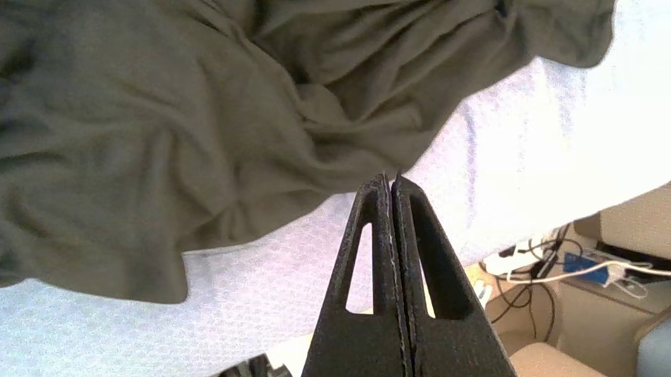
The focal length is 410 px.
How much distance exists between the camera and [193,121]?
214 mm

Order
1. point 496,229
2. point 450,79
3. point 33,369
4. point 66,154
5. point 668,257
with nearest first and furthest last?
point 66,154 < point 33,369 < point 450,79 < point 496,229 < point 668,257

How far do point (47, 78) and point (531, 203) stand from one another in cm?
38.3

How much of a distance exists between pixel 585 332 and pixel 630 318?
163 mm

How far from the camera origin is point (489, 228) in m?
0.376

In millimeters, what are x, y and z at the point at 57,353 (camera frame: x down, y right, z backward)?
(93, -155, -234)

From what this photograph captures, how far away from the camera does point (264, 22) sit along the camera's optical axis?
0.775ft

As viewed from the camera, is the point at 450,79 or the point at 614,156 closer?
the point at 450,79

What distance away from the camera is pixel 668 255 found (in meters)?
0.982

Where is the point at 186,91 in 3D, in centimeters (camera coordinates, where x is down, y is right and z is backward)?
(-4.8, -7.3, -20.9)

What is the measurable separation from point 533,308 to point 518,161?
38.31 inches

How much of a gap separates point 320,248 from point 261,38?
0.471 ft

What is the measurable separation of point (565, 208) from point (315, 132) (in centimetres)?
31.9

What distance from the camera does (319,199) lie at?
26.5 cm

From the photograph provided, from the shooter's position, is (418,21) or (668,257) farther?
(668,257)

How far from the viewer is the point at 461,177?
1.111 ft

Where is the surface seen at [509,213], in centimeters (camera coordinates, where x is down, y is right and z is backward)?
(2.3, 16.5, -38.2)

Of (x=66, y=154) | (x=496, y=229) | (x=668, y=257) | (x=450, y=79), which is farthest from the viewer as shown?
(x=668, y=257)

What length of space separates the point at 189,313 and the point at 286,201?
0.098 metres

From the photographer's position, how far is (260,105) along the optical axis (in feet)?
0.736

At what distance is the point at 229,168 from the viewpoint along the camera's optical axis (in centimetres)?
22.9

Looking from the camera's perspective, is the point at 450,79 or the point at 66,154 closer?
the point at 66,154

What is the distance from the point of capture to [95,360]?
0.245 m
